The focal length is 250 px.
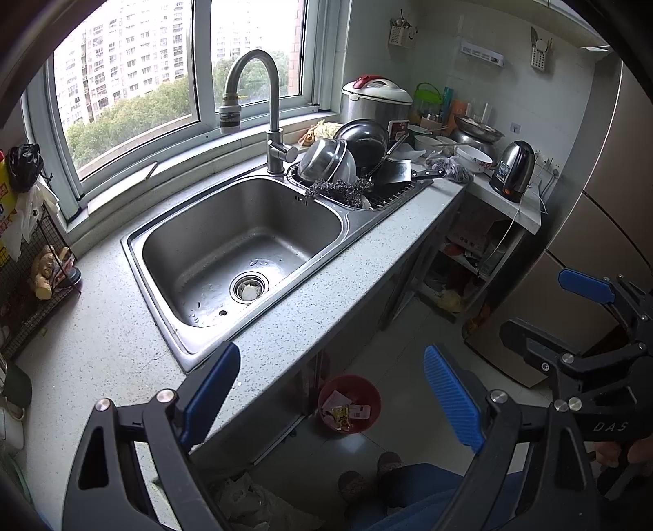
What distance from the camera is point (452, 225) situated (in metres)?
0.995

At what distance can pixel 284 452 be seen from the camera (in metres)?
0.779

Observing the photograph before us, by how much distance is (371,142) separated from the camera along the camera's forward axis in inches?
24.24

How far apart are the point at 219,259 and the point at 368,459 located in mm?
911

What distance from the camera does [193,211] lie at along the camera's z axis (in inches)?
21.03

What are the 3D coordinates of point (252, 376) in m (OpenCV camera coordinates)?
(-0.100, 0.130, 0.288)

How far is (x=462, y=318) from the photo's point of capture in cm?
125.2

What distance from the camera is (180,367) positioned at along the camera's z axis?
278mm

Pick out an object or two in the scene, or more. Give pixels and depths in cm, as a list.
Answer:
- sink strainer (249, 291): 62.2 cm

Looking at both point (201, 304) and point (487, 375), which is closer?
point (201, 304)

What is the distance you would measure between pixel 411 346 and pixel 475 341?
1.149 ft

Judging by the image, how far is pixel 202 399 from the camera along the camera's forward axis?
69 mm

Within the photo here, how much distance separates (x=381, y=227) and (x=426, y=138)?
56.9 centimetres

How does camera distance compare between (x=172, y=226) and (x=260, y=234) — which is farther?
(x=260, y=234)

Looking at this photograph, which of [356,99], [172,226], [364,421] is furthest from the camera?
[364,421]

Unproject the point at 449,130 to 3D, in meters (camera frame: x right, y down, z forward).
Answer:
(0.584, -0.706, 0.974)

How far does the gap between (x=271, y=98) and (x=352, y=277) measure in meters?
0.462

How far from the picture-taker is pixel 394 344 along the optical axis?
3.716 ft
